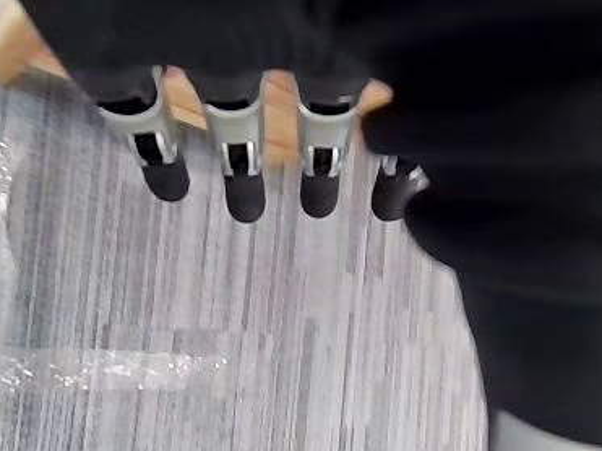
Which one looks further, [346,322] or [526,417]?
[346,322]

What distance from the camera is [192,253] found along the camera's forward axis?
2.445ft

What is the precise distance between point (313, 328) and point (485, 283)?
0.880m

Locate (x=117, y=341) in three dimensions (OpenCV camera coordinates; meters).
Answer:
(-0.253, 0.162, 0.661)

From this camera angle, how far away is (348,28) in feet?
0.219

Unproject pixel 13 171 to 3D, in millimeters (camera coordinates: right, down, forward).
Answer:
(-337, -61, 583)

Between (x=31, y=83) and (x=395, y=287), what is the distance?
0.796m

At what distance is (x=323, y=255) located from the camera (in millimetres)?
941

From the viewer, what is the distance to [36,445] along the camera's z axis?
585 millimetres

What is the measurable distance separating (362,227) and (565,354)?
96.8 centimetres

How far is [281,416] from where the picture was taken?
86.3cm

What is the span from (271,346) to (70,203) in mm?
409

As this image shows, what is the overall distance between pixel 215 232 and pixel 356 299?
1.218 ft

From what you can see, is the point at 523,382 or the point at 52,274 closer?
the point at 523,382

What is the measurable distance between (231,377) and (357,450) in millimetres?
399

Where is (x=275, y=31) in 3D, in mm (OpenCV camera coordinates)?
(-4, -31, 84)

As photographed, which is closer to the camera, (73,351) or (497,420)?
(497,420)

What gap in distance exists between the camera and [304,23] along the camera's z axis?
76 mm

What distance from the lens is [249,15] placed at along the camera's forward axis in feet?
0.265

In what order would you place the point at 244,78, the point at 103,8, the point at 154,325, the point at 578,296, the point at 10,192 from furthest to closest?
the point at 154,325 → the point at 10,192 → the point at 244,78 → the point at 103,8 → the point at 578,296

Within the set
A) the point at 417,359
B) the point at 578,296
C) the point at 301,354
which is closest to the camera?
the point at 578,296

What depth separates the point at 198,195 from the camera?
0.754 m

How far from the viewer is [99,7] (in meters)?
0.082
